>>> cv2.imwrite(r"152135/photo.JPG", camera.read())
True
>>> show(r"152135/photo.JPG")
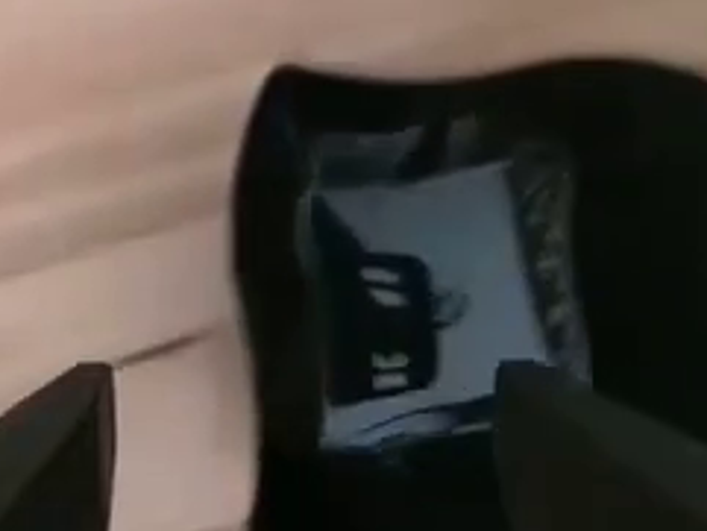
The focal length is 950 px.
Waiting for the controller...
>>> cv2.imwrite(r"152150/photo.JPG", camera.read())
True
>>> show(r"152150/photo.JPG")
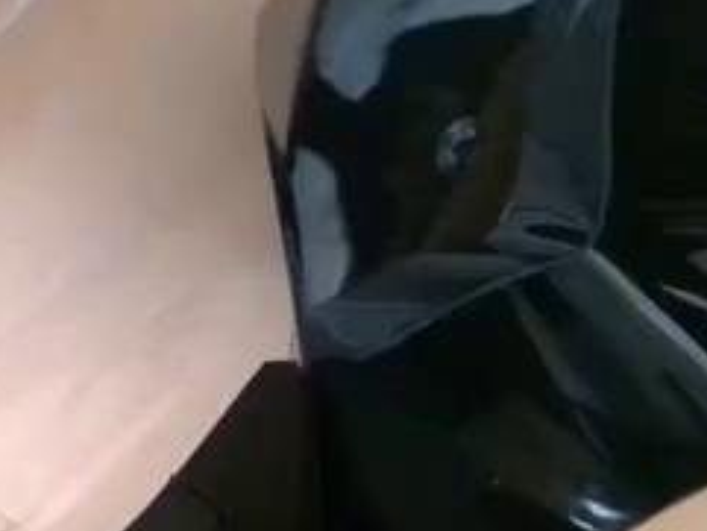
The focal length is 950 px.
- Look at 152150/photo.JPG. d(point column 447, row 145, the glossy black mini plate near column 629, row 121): 0.019 m.
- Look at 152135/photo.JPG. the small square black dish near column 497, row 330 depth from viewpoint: 0.194 m.
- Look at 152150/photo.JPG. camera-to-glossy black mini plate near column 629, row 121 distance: 0.105 m.
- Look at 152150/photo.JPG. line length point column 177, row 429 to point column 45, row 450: 0.020 m.
